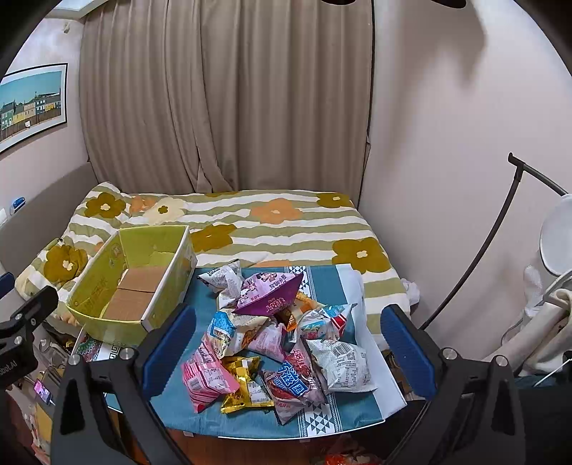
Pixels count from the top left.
How far is the gold packet seen at column 251, row 394 away from the purple packet seen at column 265, row 293?
About 7.2 inches, straight-line.
Determine whether the purple packet seen at column 265, row 293 is wider than 2 inches.
yes
What's the z-distance of the purple packet seen at column 265, row 293 from the camera?
The purple packet seen at column 265, row 293 sits about 15.2 inches away.
